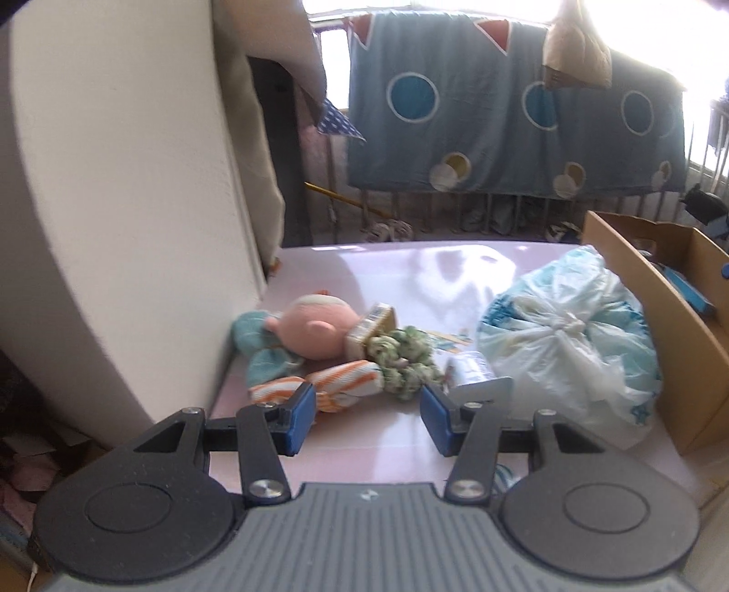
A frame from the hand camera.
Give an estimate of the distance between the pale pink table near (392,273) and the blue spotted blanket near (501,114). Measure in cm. 112.3
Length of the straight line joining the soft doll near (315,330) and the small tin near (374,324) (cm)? 6.7
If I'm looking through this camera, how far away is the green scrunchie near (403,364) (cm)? 35.7
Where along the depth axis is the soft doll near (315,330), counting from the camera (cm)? 36.4
